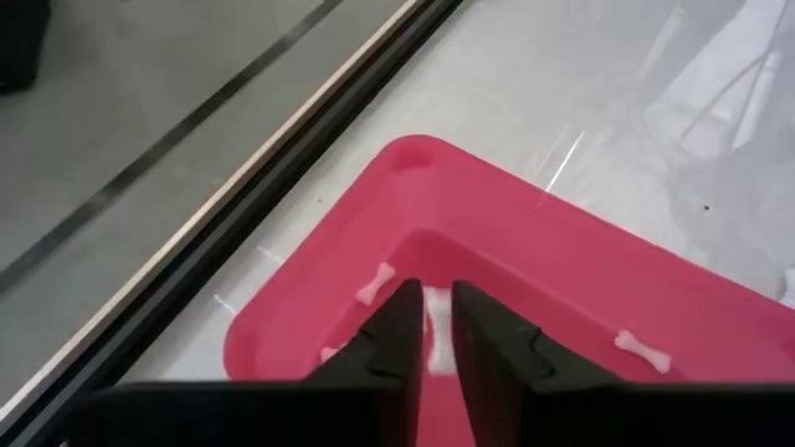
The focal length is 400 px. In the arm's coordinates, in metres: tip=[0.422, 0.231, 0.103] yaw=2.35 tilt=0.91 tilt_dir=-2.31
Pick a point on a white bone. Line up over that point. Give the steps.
White bone: pixel (441, 332)
Where the gripper would land: (436, 375)
Gap right in the image: about 0.003 m
Gap up in the image: about 0.021 m
Image right, in the arm's axes = (cos(yaw), sin(yaw)) = (cos(2.35), sin(2.35)) = (-0.703, 0.711)
Image up, in the arm's axes = (-sin(yaw), cos(yaw)) = (-0.711, -0.703)
Move = gap right * image right + gap up * image up = 0.003 * (-0.703, 0.711) + 0.021 * (-0.711, -0.703) = (-0.017, -0.013) m
New position = tip + move = (0.422, 0.231) + (-0.017, -0.013) = (0.405, 0.218) m
Distance to move = sqrt((-0.017)^2 + (-0.013)^2) = 0.021 m
Lined up already (within 0.02 m)? 0.021 >= 0.02, so no
